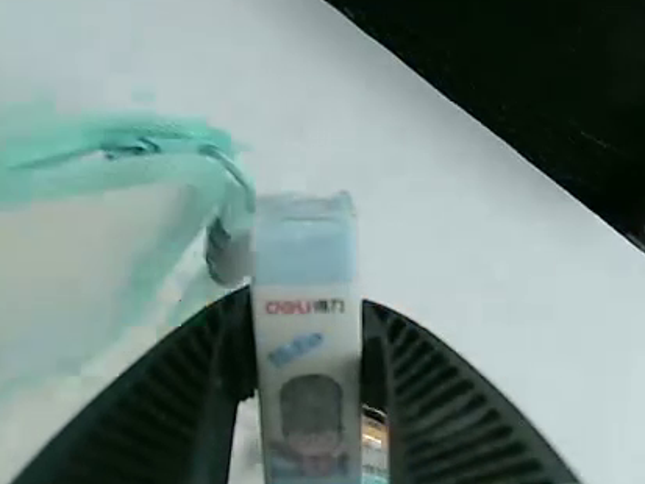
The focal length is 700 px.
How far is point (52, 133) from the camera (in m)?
0.402
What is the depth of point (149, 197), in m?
0.410
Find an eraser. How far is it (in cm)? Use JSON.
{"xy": [303, 280], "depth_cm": 12.2}
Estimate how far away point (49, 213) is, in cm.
38.4
